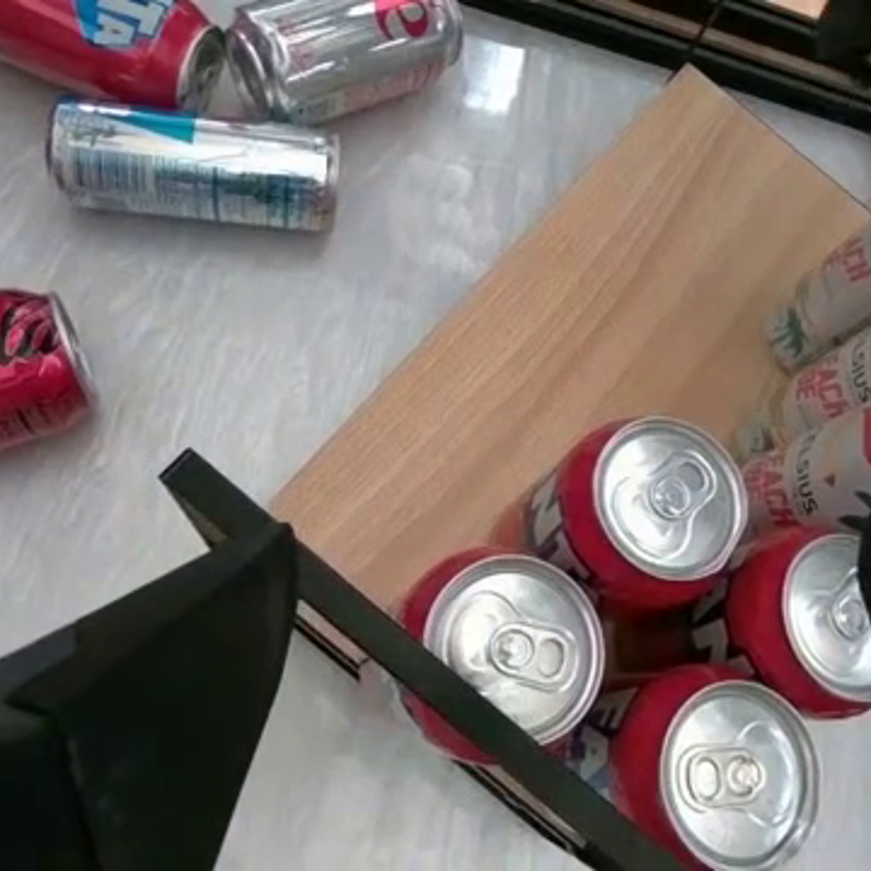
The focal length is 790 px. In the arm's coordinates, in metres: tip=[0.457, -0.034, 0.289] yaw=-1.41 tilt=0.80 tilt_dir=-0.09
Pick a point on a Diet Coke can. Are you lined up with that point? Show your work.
Diet Coke can: at (497, 613)
Where the gripper would land if lowered straight down: (439, 666)
Gap right in the image ≈ 0.019 m
Gap up in the image ≈ 0.017 m
Image right, in the arm's axes = (cos(yaw), sin(yaw)) = (cos(-1.41), sin(-1.41)) = (0.160, -0.987)
Image up, in the arm's axes = (-sin(yaw), cos(yaw)) = (0.987, 0.160)
Move = gap right · image right + gap up · image up = 0.019 · (0.160, -0.987) + 0.017 · (0.987, 0.160) = (0.020, -0.016) m
Target = tip + move = (0.457, -0.034) + (0.020, -0.016) = (0.477, -0.050) m
Distance to move = √(0.020² + (-0.016)²) = 0.026 m
Lined up (within 0.02 m)? 0.026 ≥ 0.02, so no
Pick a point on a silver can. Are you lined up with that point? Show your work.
Silver can: at (143, 160)
Where the gripper would land if lowered straight down: (439, 666)
Gap right in the image ≈ -0.129 m
Gap up in the image ≈ 0.241 m
Image right, in the arm's axes = (cos(yaw), sin(yaw)) = (cos(-1.41), sin(-1.41)) = (0.160, -0.987)
Image up, in the arm's axes = (-sin(yaw), cos(yaw)) = (0.987, 0.160)
Move = gap right · image right + gap up · image up = -0.129 · (0.160, -0.987) + 0.241 · (0.987, 0.160) = (0.217, 0.166) m
Target = tip + move = (0.457, -0.034) + (0.217, 0.166) = (0.674, 0.132) m
Distance to move = √(0.217² + 0.166²) = 0.273 m
Lined up (within 0.02 m)? 0.273 ≥ 0.02, so no
